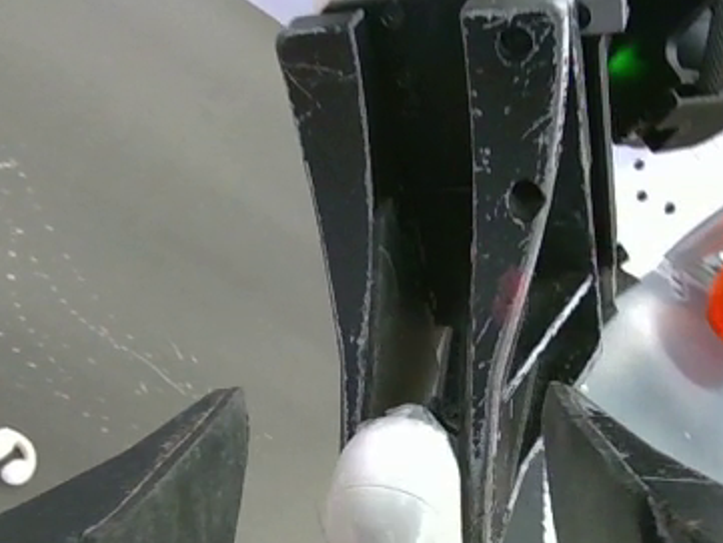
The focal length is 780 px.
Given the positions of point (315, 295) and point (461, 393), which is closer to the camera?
point (461, 393)

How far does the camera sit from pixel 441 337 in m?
0.185

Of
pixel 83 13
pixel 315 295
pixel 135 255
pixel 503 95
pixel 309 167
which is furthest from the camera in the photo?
pixel 83 13

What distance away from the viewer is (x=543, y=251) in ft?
0.642

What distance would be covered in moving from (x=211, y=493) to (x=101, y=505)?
35 mm

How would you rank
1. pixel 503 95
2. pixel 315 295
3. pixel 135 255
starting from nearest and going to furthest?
pixel 503 95 < pixel 135 255 < pixel 315 295

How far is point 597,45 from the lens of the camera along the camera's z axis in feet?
0.583

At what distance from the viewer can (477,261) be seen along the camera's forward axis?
0.171 metres

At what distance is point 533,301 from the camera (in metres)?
0.196

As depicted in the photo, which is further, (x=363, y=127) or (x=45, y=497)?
(x=363, y=127)

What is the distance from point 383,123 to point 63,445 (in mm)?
298

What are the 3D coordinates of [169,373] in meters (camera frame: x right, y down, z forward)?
(-0.113, 0.060, 0.462)

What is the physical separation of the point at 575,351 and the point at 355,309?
6.6cm

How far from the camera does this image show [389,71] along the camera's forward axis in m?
0.182

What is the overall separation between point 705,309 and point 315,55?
2.731 feet

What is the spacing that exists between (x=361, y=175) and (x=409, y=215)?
0.015m

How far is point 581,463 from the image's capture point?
0.381 ft

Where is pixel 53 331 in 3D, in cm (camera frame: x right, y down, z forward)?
(-17.1, 3.3, 43.7)

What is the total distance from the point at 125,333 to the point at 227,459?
13.64 inches

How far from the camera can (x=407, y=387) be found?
0.584 ft

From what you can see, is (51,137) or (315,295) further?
(315,295)

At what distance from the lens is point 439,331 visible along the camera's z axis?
18.6 centimetres

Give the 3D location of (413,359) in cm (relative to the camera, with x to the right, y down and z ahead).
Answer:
(1.2, 2.0, 18.1)
